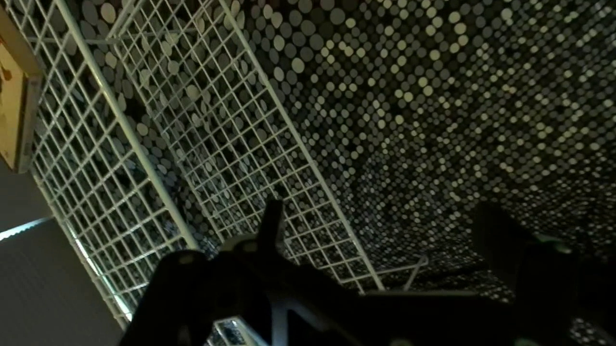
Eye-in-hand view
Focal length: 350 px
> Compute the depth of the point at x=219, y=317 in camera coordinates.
11.5 cm
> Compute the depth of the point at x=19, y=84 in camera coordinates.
33.6 cm
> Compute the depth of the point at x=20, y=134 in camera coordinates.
38.5 cm
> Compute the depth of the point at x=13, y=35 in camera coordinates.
33.2 cm
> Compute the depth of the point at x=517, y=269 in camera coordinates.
12.7 cm
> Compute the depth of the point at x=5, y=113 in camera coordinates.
38.4 cm
